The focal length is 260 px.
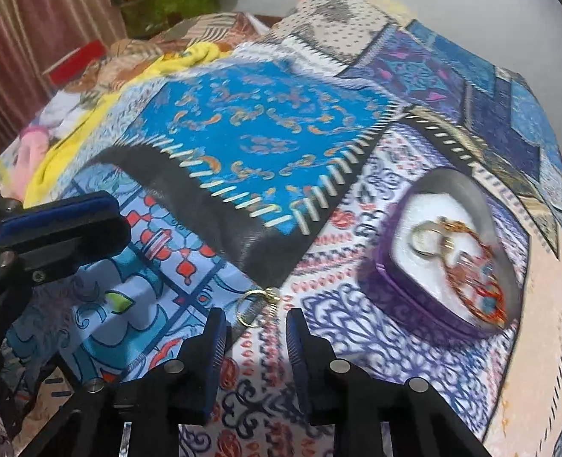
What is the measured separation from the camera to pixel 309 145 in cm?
19.0

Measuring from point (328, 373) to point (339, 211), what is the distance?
10.2 centimetres

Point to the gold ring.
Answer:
(250, 308)

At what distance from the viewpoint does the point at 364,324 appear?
11.8 cm

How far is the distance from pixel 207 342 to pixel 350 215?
110 millimetres

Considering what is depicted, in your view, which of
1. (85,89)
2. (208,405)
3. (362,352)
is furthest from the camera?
(85,89)

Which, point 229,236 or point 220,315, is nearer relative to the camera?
point 220,315

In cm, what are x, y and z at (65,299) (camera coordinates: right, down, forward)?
(-12.8, 4.0, 11.5)

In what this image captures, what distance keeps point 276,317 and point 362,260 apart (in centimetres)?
5.5

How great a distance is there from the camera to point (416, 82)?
0.36m

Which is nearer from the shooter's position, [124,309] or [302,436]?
[302,436]

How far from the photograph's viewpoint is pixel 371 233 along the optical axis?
0.15 m

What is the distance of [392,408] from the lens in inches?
2.39

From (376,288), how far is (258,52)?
0.46 metres

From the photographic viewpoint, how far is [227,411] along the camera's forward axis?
98 millimetres

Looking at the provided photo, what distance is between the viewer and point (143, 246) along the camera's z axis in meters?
0.13

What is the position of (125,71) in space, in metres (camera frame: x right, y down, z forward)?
(-0.440, -0.485, 0.581)

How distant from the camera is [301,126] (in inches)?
8.12
